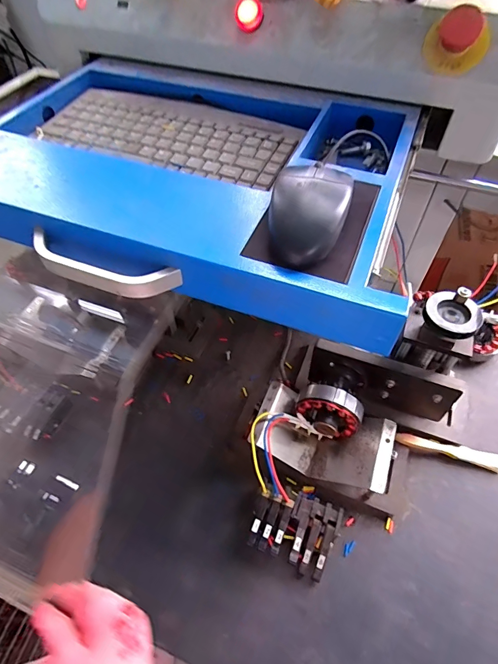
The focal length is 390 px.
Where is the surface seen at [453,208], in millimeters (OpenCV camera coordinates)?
(288, -173, 549)

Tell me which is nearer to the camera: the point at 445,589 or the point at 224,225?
the point at 224,225

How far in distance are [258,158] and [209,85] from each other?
0.147m

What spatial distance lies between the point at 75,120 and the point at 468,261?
1.241 meters

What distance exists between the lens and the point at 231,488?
1.731ft

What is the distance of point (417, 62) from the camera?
394 mm

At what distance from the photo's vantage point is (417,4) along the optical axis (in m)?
0.396

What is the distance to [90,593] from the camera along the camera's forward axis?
33.7 cm

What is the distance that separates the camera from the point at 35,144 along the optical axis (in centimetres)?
37.7

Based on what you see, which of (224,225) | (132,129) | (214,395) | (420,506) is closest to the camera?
(224,225)

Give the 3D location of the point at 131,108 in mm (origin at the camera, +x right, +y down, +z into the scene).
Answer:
(-137, -262, 457)

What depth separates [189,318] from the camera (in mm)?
667

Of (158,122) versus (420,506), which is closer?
(158,122)

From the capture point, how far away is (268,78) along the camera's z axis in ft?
1.494

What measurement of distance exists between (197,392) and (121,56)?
473 millimetres

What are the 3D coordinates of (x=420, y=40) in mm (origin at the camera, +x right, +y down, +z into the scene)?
(173, -293, 394)

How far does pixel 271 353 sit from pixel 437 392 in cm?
26.5

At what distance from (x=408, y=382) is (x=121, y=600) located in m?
0.399

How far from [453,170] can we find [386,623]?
559 millimetres

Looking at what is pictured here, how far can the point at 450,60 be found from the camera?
1.272 feet

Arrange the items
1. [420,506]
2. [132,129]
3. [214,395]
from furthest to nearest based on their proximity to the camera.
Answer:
[214,395] > [420,506] > [132,129]

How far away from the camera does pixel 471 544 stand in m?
0.497

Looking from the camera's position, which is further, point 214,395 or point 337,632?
point 214,395
